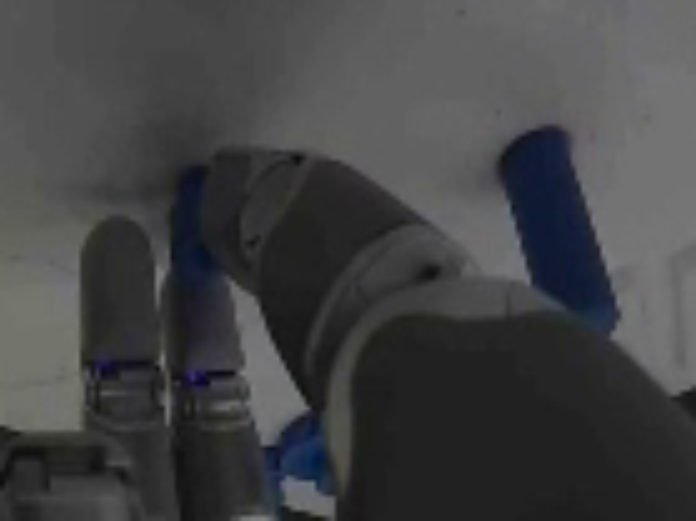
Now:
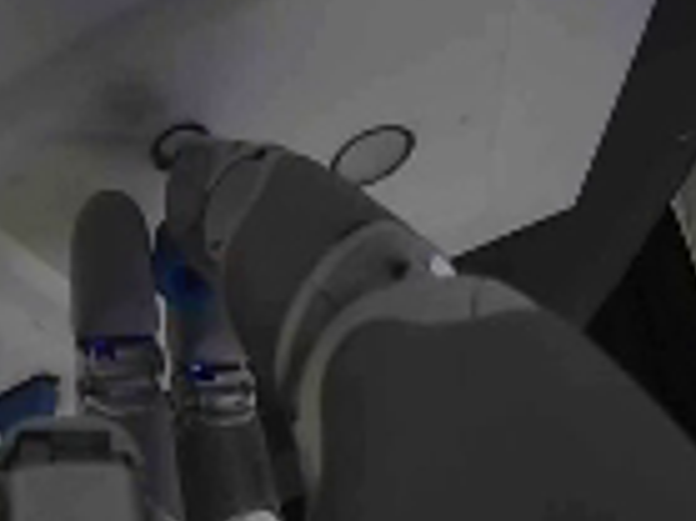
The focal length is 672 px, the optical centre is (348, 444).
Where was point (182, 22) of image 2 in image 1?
out of view
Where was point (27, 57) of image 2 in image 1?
out of view
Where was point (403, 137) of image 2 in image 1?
out of view
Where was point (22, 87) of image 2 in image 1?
out of view
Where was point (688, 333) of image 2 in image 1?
out of view
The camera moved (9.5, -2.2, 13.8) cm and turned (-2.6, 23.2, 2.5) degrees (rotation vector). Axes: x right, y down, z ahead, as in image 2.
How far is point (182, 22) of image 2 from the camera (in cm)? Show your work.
Match in image 1: out of view, so can't triangulate
Estimated depth ≈ 10.5 cm
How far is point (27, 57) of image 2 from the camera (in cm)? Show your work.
Match in image 1: out of view, so can't triangulate
Estimated depth ≈ 9.9 cm
